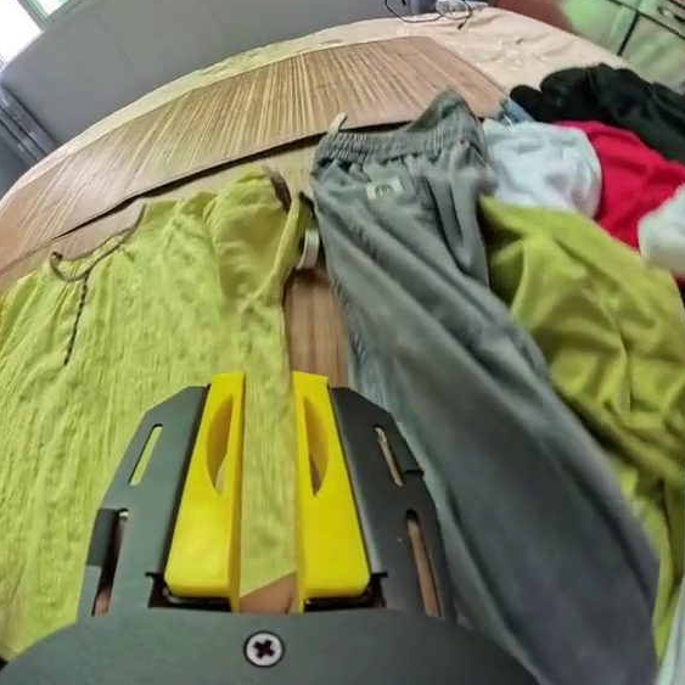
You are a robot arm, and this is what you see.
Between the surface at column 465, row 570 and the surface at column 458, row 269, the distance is 7 inches.
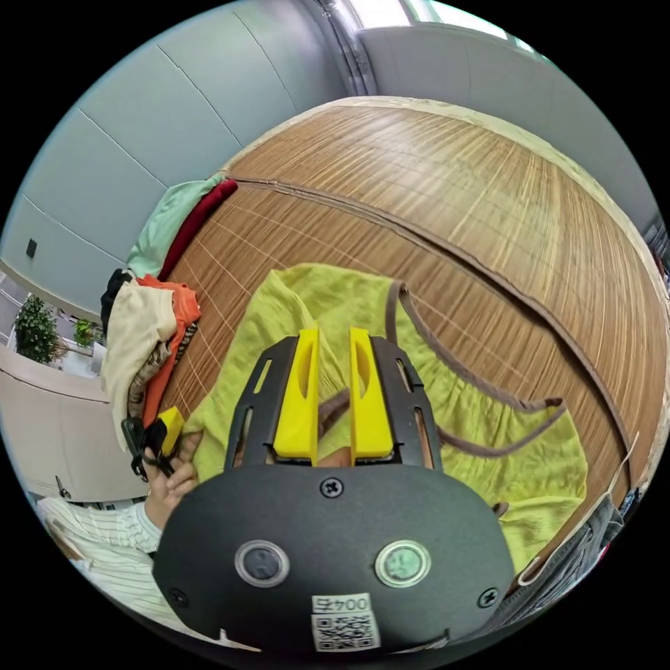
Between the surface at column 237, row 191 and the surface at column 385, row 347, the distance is 25 inches.
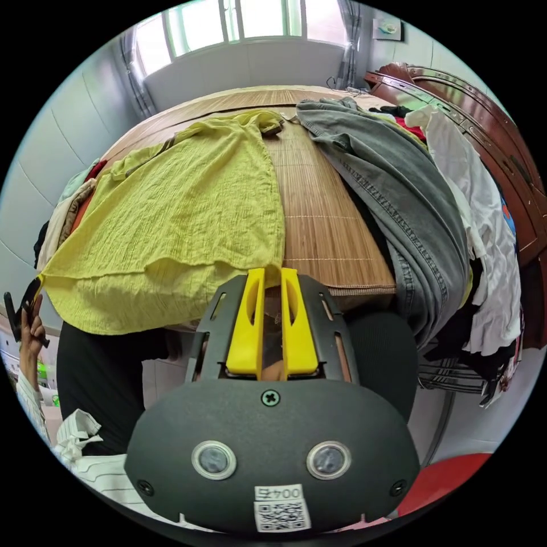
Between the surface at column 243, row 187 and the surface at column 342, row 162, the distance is 7 inches.
